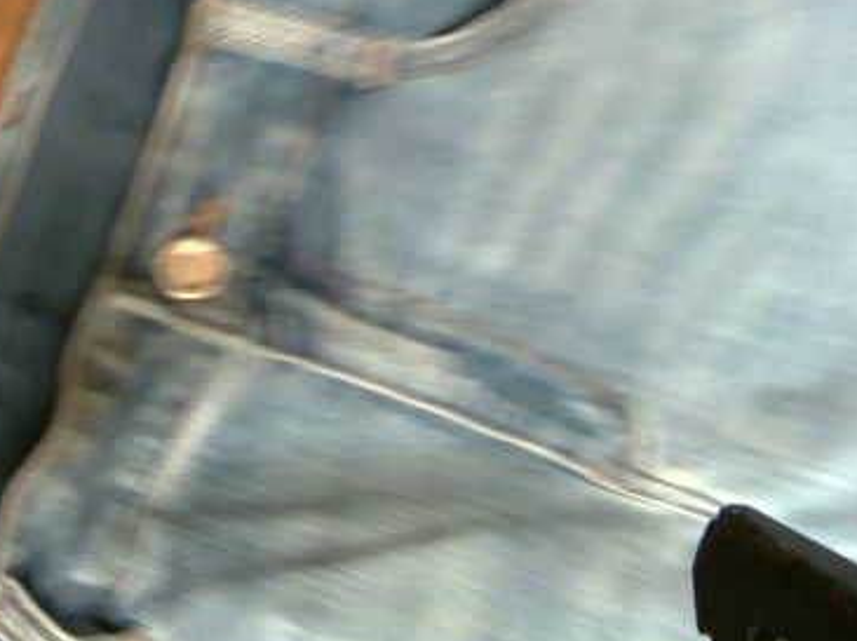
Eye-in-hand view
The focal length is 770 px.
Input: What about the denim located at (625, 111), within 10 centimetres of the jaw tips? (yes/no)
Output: No
